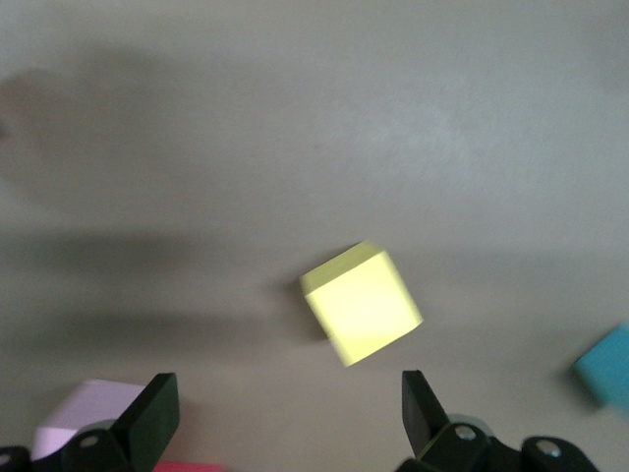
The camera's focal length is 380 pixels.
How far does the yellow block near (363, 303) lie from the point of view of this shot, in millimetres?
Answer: 263
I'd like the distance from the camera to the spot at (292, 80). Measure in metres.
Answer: 0.296
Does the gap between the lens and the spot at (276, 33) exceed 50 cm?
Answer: Nope.
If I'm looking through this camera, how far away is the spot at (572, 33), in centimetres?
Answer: 31.5
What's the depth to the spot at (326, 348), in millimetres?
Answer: 327
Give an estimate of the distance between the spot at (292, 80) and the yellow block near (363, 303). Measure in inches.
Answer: 7.1
